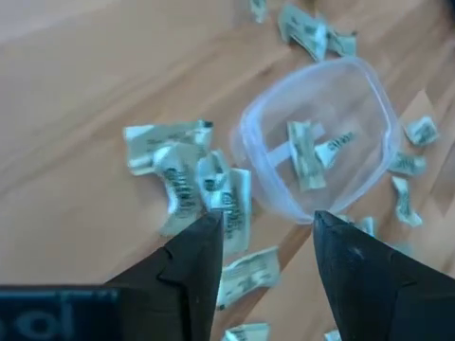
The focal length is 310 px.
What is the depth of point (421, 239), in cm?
33.7
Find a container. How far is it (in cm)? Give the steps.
Position in the image: (332, 94)
Edge pixels: (283, 79), (351, 203)
Apparent span = sqrt((351 - 283)^2 + (203 - 79)^2) = 141 px
True span ≈ 12.9 cm
Distance from the camera = focal length * true span / apparent span = 310 * 12.9 / 141 = 28.4 cm
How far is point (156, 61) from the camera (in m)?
0.208
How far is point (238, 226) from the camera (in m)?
0.213
